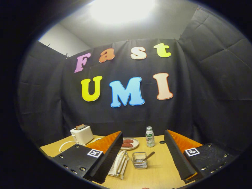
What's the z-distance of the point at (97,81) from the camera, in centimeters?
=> 93.4 centimeters
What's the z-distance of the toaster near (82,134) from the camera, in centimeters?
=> 58.8 centimeters
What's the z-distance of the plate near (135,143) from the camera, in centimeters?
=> 56.1 centimeters
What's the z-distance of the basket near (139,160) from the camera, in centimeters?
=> 31.9 centimeters
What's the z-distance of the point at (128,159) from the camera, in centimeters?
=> 36.5 centimeters
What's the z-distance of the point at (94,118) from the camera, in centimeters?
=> 86.0 centimeters
